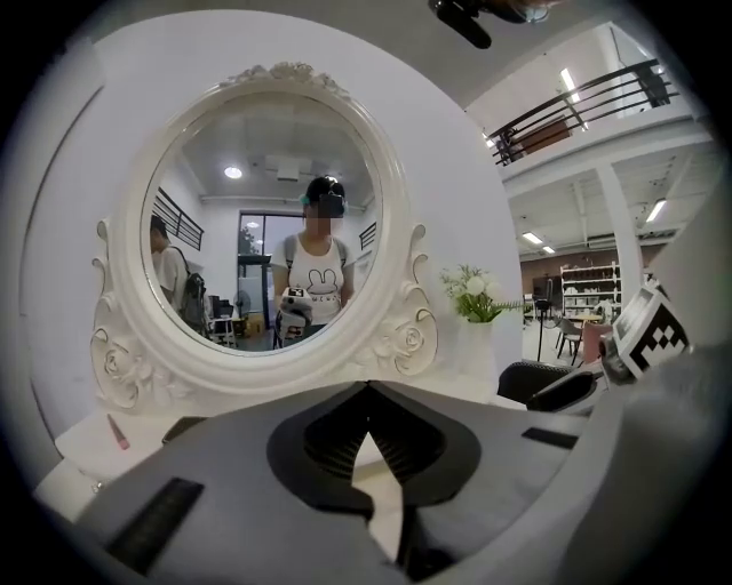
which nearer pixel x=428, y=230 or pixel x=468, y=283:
Pixel x=468, y=283.
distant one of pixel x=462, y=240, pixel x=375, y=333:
Pixel x=462, y=240.
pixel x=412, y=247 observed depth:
326 mm.
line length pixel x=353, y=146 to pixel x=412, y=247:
274 mm.
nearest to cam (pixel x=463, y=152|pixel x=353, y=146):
Pixel x=353, y=146.
